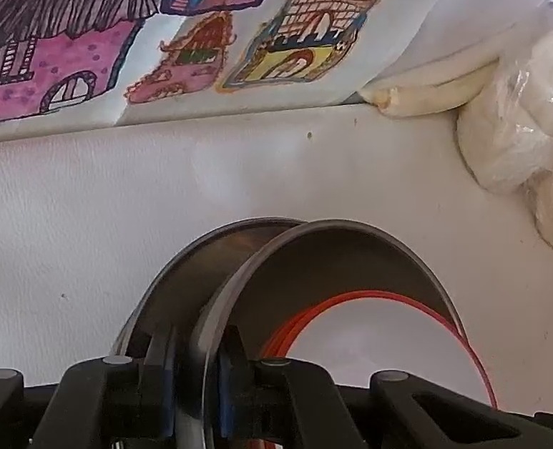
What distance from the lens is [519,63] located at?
0.377 meters

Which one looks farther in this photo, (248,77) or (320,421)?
(248,77)

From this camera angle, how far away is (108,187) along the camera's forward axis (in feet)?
0.722

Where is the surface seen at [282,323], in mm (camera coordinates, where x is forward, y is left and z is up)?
(162, -2, -30)

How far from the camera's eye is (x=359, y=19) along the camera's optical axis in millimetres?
285

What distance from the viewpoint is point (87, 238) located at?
203 millimetres

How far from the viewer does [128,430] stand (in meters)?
0.098

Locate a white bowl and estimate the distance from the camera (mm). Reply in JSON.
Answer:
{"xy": [380, 347], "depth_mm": 168}

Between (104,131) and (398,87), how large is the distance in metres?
0.226

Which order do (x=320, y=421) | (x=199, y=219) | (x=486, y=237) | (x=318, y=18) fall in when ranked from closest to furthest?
(x=320, y=421)
(x=199, y=219)
(x=318, y=18)
(x=486, y=237)

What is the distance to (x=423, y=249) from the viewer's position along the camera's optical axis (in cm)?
33.5

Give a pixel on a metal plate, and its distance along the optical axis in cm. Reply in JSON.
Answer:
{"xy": [345, 262], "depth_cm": 18.2}

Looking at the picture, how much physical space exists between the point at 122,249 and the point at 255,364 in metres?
0.116

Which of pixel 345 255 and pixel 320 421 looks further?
pixel 345 255

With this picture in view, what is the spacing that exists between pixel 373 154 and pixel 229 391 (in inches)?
10.49

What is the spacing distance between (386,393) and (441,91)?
0.356 m

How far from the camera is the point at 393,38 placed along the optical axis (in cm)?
32.3

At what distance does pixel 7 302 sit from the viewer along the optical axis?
17.2cm

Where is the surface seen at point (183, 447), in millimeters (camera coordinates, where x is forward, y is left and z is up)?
(132, 23, -60)
